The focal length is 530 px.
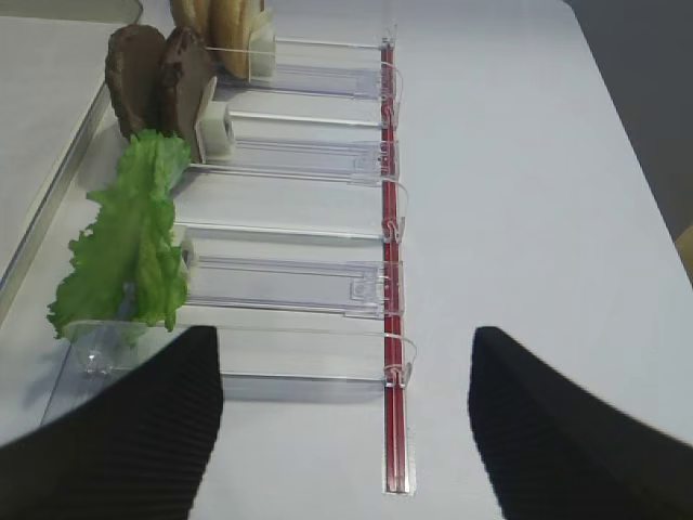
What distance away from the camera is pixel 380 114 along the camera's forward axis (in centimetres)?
44.5

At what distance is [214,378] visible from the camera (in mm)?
116

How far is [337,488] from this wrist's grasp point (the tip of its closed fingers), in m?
0.173

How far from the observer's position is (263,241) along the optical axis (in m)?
0.357

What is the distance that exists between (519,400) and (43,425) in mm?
271

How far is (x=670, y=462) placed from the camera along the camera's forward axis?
6.6cm

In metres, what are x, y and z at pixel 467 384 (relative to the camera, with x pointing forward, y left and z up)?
(0.304, -0.067, -0.080)

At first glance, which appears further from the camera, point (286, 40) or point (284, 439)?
point (286, 40)

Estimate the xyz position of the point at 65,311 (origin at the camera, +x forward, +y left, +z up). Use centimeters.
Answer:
(24.6, 13.1, -3.1)

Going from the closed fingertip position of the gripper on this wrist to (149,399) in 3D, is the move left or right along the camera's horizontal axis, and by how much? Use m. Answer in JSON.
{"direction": "left", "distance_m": 0.031}

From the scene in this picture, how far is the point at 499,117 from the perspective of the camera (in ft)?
1.484

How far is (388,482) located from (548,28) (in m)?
0.476

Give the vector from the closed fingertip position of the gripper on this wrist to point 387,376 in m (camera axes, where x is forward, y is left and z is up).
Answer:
(0.181, -0.022, -0.051)

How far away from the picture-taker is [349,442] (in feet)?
0.917

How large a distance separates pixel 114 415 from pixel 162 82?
0.927ft

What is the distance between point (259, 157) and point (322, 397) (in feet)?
0.637

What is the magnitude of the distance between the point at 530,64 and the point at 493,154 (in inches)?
5.43

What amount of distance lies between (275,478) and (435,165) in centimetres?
25.3

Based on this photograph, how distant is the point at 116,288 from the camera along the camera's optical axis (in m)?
0.266

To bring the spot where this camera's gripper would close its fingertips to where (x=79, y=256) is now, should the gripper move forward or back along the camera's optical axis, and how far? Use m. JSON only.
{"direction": "forward", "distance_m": 0.121}

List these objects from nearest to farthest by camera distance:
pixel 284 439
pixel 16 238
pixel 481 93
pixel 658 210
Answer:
pixel 284 439
pixel 16 238
pixel 658 210
pixel 481 93

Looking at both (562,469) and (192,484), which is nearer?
(562,469)

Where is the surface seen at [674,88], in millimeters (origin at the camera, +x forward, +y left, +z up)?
(581, -354, 169)

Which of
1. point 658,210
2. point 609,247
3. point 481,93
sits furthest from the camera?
point 481,93

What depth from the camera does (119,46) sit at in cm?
32.3

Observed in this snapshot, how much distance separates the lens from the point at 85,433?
7.3cm

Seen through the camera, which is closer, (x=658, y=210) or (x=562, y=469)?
(x=562, y=469)
